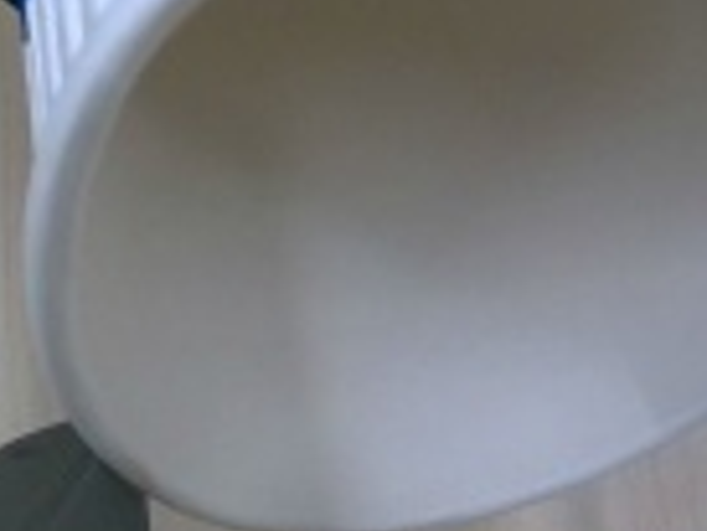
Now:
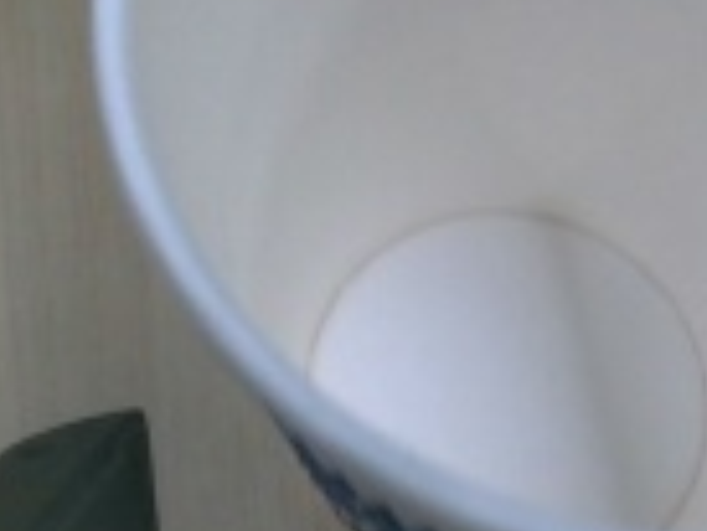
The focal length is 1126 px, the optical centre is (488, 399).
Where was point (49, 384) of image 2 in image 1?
out of view
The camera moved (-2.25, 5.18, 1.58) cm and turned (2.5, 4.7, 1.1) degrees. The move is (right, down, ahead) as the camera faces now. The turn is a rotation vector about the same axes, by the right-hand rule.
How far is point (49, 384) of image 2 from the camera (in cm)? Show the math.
Match in image 1: out of view, so can't triangulate
Estimated depth ~ 15.5 cm
